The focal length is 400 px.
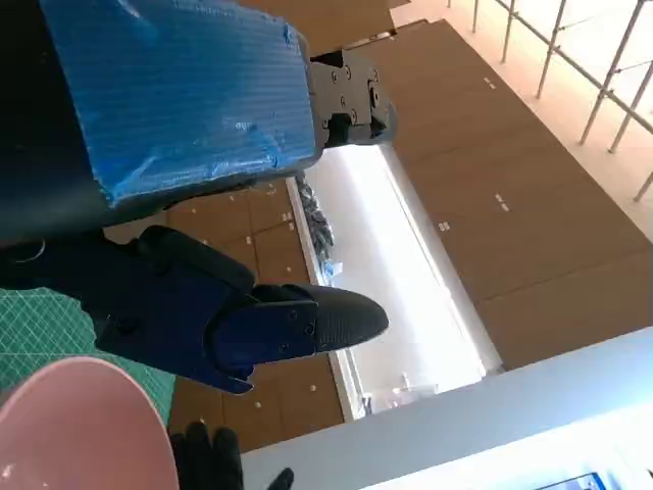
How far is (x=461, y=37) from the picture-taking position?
125.39 inches

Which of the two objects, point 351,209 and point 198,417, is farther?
point 351,209

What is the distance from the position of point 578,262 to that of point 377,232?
114.1 centimetres

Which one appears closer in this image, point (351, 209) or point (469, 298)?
point (469, 298)

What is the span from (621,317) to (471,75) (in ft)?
6.42

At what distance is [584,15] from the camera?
9.295 feet

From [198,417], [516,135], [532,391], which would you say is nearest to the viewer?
[532,391]

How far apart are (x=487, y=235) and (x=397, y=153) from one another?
32.75 inches

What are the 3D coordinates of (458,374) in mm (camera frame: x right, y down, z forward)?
(677, 642, 2023)

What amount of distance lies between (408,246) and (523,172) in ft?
2.58

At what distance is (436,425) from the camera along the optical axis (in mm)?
919

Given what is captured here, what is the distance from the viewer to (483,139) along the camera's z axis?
98.99 inches

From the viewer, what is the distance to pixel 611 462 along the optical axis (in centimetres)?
96.6

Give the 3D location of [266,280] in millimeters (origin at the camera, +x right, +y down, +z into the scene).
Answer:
(-305, 171, 2100)

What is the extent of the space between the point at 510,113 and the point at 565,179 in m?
0.63

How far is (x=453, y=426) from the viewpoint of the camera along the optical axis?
910 mm

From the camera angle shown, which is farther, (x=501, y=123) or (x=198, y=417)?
(x=501, y=123)

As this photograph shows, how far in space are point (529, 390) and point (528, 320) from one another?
102.1 cm

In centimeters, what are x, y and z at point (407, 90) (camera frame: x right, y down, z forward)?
(61.0, -116.3, 295.0)

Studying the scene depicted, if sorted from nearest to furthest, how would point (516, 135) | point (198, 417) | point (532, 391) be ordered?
point (532, 391), point (198, 417), point (516, 135)

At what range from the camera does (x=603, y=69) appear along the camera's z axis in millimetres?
2816

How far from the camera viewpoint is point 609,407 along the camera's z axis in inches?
33.87

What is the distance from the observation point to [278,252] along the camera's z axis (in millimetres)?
2196
